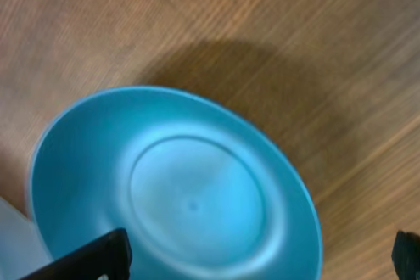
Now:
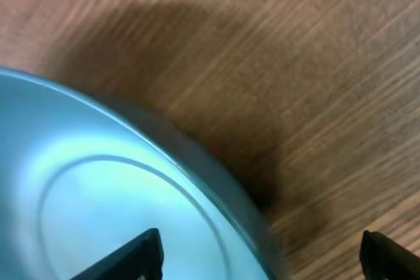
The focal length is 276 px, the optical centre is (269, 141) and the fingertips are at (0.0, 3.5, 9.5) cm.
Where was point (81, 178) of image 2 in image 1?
[163, 152]
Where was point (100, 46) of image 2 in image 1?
[180, 66]
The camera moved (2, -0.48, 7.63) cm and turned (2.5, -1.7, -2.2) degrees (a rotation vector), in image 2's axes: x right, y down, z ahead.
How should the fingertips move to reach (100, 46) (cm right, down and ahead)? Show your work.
Same point in image 1: (180, 66)
Lens distortion: small
Corrected for the turn = (180, 66) rotated by (-2.5, 1.7, 2.2) degrees = (193, 76)
Shift in x = 193 - 100 = 93 px
Pixels from centre = 193 - 269 = -76 px
Depth = (focal length * move right - pixels from centre * move ahead) / shift = (276 * 2 - (-76) * 7.63) / 93 = (552 - (-579.88)) / 93 = 1131.88 / 93 = 12.2 cm
Right of the camera = (x - centre x) * depth / focal length = (100 - 269) * 12.2 / 276 = -7.5 cm
Down from the camera = (y - centre y) * depth / focal length = (46 - 141) * 12.2 / 276 = -4.2 cm
From the fingertips = (right, down, depth) - fingertips = (-7.5, -4.2, 12.2) - (0.0, 3.5, 9.5) = (-7.5, -7.7, 2.7) cm
Between the fingers? no
